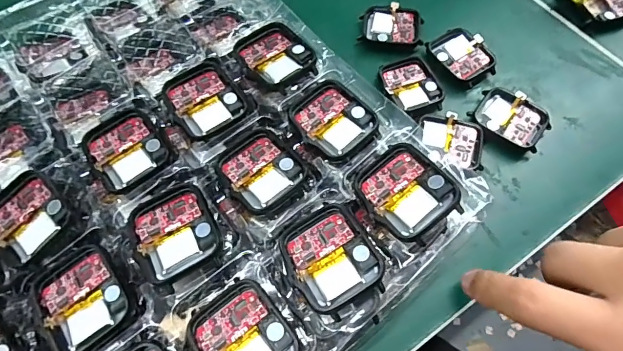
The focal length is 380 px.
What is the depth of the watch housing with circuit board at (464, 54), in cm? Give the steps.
Edges: (447, 31), (477, 83)
Real span: about 4.5 cm
Span in pixels = sqrt((477 - 447)^2 + (83 - 31)^2) = 60 px
Distance = focal length * real span / span in pixels = 380 * 4.5 / 60 = 28.5 cm
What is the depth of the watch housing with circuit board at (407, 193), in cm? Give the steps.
Edges: (380, 157), (435, 224)
Real span: about 4.2 cm
Span in pixels = sqrt((435 - 380)^2 + (224 - 157)^2) = 87 px
Distance = focal length * real span / span in pixels = 380 * 4.2 / 87 = 18.3 cm
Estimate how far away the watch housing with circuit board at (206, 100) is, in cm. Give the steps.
Edges: (173, 120), (234, 83)
Real span: about 4.0 cm
Span in pixels = sqrt((234 - 173)^2 + (120 - 83)^2) = 71 px
Distance = focal length * real span / span in pixels = 380 * 4.0 / 71 = 21.4 cm
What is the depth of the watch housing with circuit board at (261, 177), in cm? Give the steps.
Edges: (234, 142), (283, 204)
Real span: about 4.1 cm
Span in pixels = sqrt((283 - 234)^2 + (204 - 142)^2) = 79 px
Distance = focal length * real span / span in pixels = 380 * 4.1 / 79 = 19.7 cm
